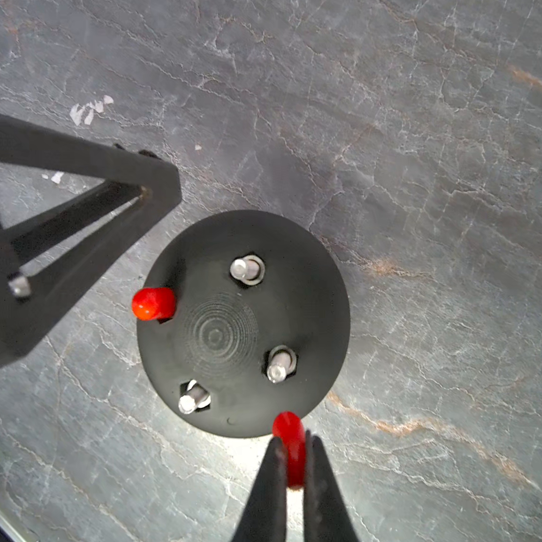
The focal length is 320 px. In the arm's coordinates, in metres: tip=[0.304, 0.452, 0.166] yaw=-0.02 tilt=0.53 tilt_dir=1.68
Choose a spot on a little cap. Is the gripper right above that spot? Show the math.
Little cap: pixel (291, 451)
Going straight down, the gripper lands at: (292, 458)
Offset right in the picture ≈ 0.000 m
Offset up in the picture ≈ 0.005 m
Picture right, in the arm's axes = (cos(yaw), sin(yaw)) = (cos(-0.02), sin(-0.02)) = (1.000, -0.020)
Picture up, in the arm's axes = (-sin(yaw), cos(yaw)) = (0.020, 1.000)
Move = offset right · picture right + offset up · picture up = 0.000 · (1.000, -0.020) + 0.005 · (0.020, 1.000) = (0.000, 0.005) m
Goal = tip + move = (0.304, 0.452) + (0.000, 0.005) = (0.304, 0.457) m
Distance to move = √(0.000² + 0.005²) = 0.005 m
Lined up (within 0.02 m)? 0.005 < 0.02, so yes
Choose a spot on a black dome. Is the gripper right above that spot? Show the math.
Black dome: pixel (226, 338)
Going straight down, the gripper lands at: (292, 458)
Offset right in the picture ≈ -0.031 m
Offset up in the picture ≈ 0.028 m
Picture right, in the arm's axes = (cos(yaw), sin(yaw)) = (cos(-0.02), sin(-0.02)) = (1.000, -0.020)
Picture up, in the arm's axes = (-sin(yaw), cos(yaw)) = (0.020, 1.000)
Move = offset right · picture right + offset up · picture up = -0.031 · (1.000, -0.020) + 0.028 · (0.020, 1.000) = (-0.030, 0.029) m
Goal = tip + move = (0.304, 0.452) + (-0.030, 0.029) = (0.274, 0.481) m
Distance to move = √((-0.030)² + 0.029²) = 0.042 m
Lined up (within 0.02 m)? 0.042 ≥ 0.02, so no
